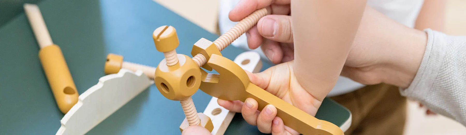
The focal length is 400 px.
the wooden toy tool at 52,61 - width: 31 millimeters
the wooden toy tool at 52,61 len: 150 millimeters
